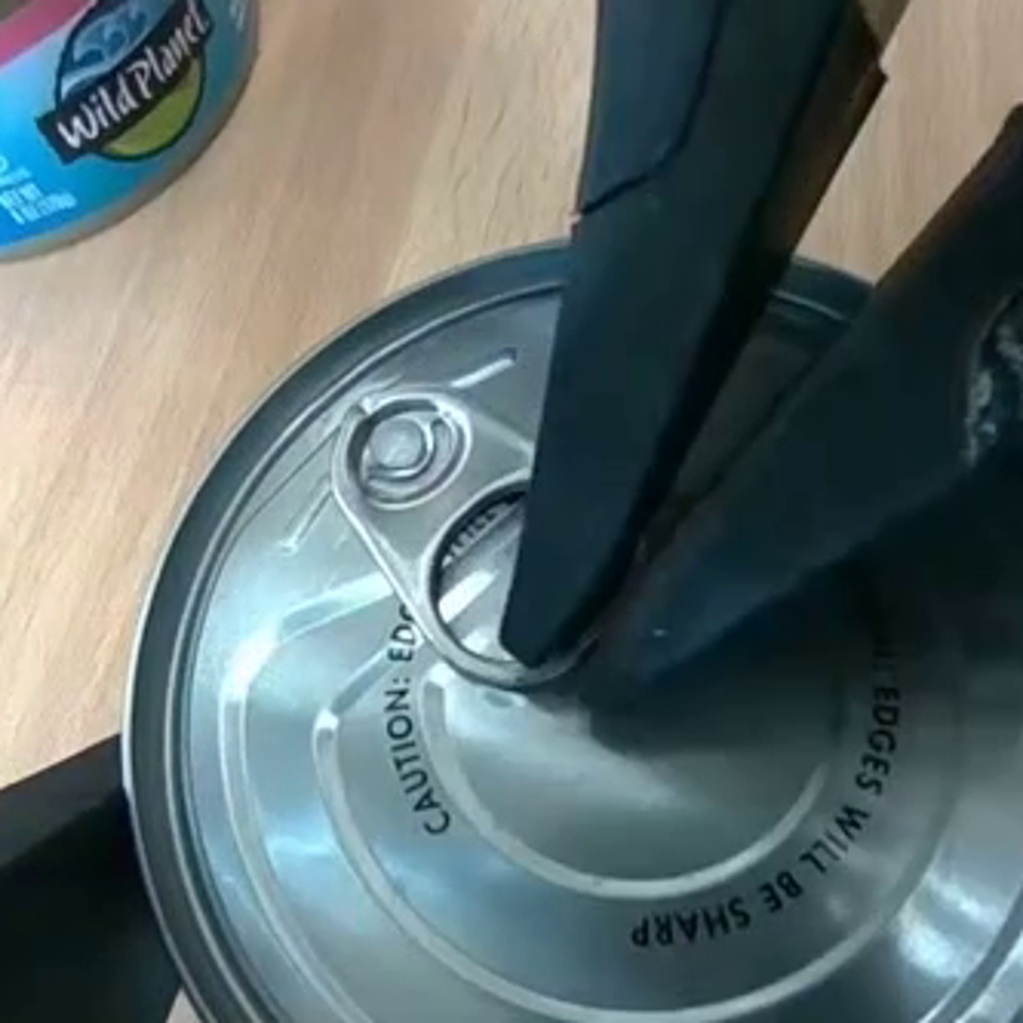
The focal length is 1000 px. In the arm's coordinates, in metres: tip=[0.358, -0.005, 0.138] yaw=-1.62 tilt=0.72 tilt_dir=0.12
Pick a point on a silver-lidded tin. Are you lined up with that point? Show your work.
Silver-lidded tin: at (655, 766)
Going straight down, the gripper lands at: (628, 735)
Offset right in the picture: about 0.003 m
Offset up in the picture: about -0.009 m
Picture right, in the arm's axes = (cos(yaw), sin(yaw)) = (cos(-1.62), sin(-1.62)) = (-0.049, -0.999)
Picture up, in the arm's axes = (-sin(yaw), cos(yaw)) = (0.999, -0.049)
Move = offset right * picture right + offset up * picture up = 0.003 * (-0.049, -0.999) + (-0.009) * (0.999, -0.049) = (-0.009, -0.003) m
New position = tip + move = (0.358, -0.005) + (-0.009, -0.003) = (0.349, -0.008) m
Distance to move = sqrt((-0.009)^2 + (-0.003)^2) = 0.009 m
Lined up (within 0.02 m)? 0.009 < 0.02, so yes
